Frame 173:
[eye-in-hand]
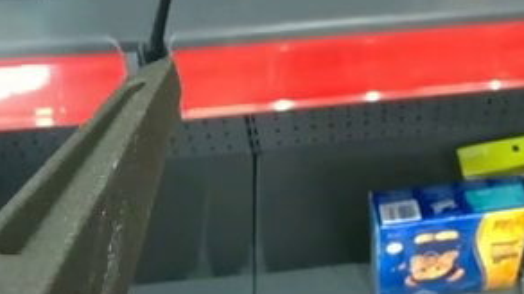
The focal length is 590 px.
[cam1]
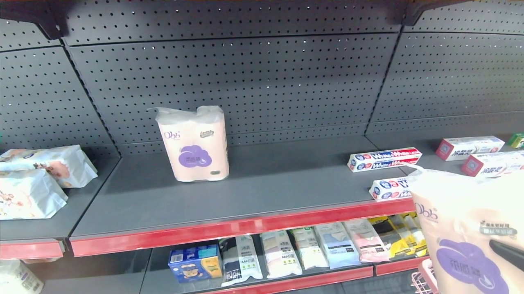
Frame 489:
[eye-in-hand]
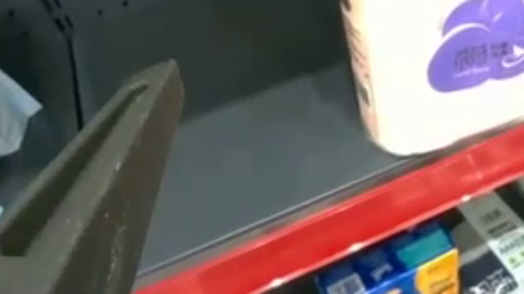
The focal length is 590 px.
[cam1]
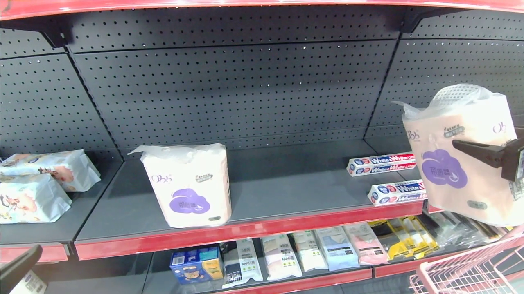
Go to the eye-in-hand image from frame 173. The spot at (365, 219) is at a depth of 73.8 cm.
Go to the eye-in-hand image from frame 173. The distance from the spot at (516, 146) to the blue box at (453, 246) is 24.5 cm.
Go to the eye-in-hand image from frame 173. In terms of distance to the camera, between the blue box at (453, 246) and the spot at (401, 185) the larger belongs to the spot at (401, 185).
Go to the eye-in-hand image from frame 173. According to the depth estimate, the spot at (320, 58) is 33.3 cm from the camera.
